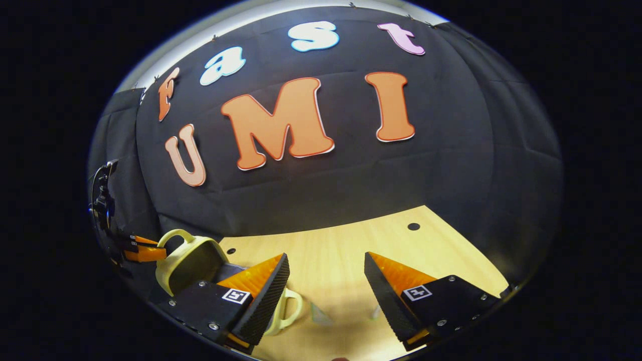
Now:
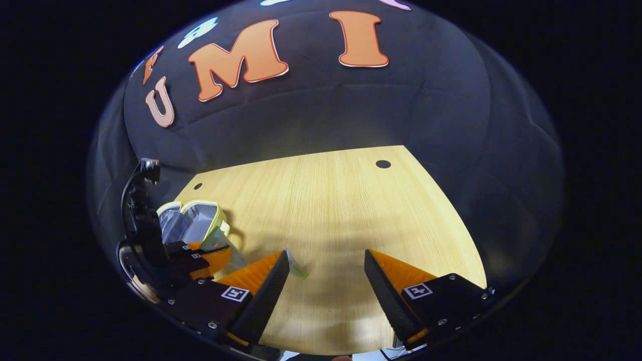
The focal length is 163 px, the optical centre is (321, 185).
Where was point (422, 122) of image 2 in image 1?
[439, 181]
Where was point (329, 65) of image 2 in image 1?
[368, 141]
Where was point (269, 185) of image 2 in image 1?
[317, 256]
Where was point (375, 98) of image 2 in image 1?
[403, 168]
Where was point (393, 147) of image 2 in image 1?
[417, 209]
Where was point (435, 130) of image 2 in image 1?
[449, 186]
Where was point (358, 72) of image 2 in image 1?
[391, 146]
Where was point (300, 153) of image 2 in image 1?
[338, 223]
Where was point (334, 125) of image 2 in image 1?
[370, 196]
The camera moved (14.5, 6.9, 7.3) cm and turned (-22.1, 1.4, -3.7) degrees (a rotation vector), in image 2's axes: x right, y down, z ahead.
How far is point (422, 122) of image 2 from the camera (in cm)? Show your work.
Same point in image 1: (439, 181)
Lens distortion: too large to triangulate
Estimated depth ≈ 52.7 cm
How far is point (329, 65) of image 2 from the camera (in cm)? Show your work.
Same point in image 1: (368, 141)
Lens distortion: too large to triangulate
Estimated depth ≈ 37.9 cm
